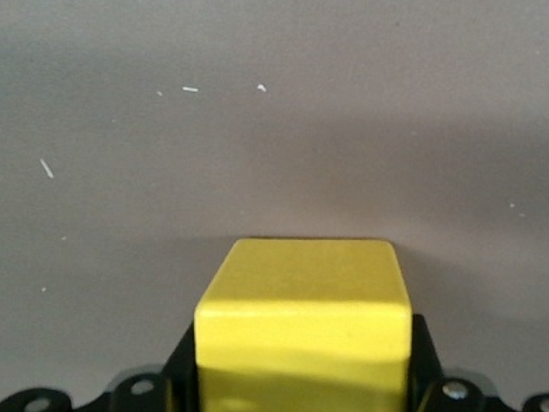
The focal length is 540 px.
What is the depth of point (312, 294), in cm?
13.0
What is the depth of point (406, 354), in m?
0.126
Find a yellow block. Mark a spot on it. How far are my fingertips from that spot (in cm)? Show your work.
Where the fingertips would meet: at (314, 343), depth ≈ 16.4 cm
Yellow block: at (305, 319), depth ≈ 12.4 cm
Forward = object depth − fingertip depth = 12.4 − 16.4 = -4.0 cm
Right of the fingertips ≈ 0.1 cm
Down from the fingertips ≈ -2.0 cm
Total distance = √(forward² + right² + down²) = √((-4.0)² + 0.1² + (-2.0)²) = 4.5 cm
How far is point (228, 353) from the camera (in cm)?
12.4
